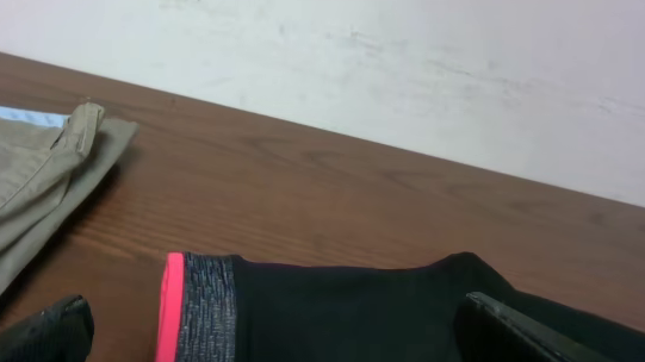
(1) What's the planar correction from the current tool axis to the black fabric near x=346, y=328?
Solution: 5.4 cm to the right, 16.1 cm down
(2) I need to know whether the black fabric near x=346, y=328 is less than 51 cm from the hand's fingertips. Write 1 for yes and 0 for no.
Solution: 1
